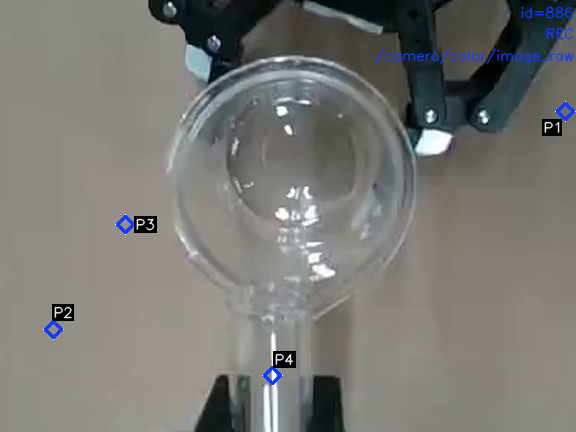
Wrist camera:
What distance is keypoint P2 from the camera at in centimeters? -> 29.9 centimetres
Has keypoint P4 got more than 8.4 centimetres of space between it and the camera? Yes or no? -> Yes
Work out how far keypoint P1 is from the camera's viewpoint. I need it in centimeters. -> 27.3 centimetres
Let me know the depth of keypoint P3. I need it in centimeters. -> 28.9 centimetres
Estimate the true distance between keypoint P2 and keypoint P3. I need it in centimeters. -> 6.5 centimetres
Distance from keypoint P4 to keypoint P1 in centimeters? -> 20.7 centimetres
